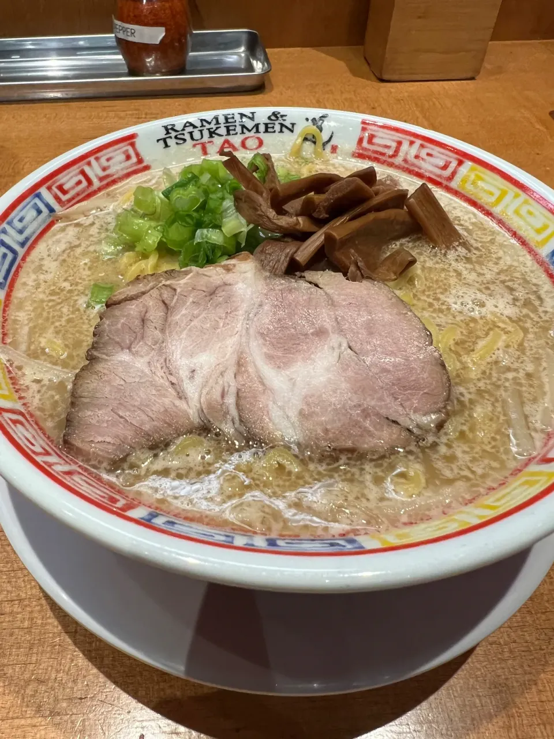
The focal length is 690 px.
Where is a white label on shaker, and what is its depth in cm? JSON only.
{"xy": [139, 32], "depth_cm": 42.9}
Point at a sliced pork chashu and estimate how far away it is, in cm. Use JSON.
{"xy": [256, 364], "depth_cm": 24.0}
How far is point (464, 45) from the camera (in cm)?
48.5
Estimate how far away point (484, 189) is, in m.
0.335
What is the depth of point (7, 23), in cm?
50.7
